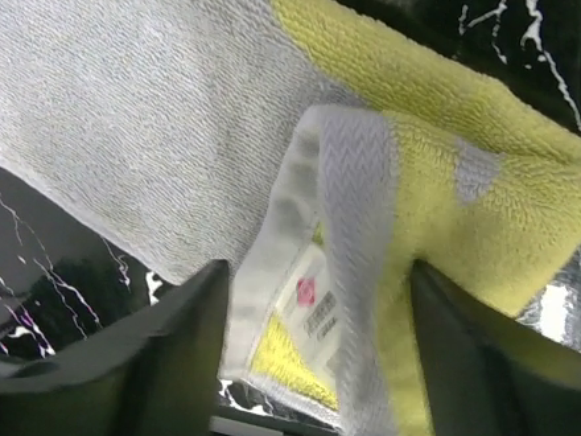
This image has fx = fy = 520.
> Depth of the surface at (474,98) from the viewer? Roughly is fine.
~11 centimeters.
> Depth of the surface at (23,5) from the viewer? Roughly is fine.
~16 centimeters.
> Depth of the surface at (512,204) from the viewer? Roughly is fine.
~12 centimeters.
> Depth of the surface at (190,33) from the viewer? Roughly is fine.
~14 centimeters.
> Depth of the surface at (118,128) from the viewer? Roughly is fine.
~17 centimeters.
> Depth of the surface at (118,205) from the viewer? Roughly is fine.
~19 centimeters.
